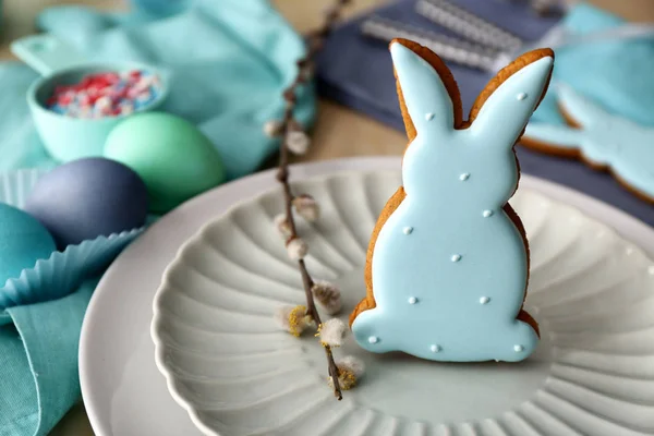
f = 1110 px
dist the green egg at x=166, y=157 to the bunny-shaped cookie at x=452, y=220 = 6.8 inches
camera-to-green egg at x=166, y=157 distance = 20.5 inches
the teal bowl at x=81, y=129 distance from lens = 21.3 inches
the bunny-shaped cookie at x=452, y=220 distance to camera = 15.8 inches
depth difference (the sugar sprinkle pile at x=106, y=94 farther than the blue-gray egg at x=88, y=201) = 3.5 inches
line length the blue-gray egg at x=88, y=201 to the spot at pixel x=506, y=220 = 7.3 inches
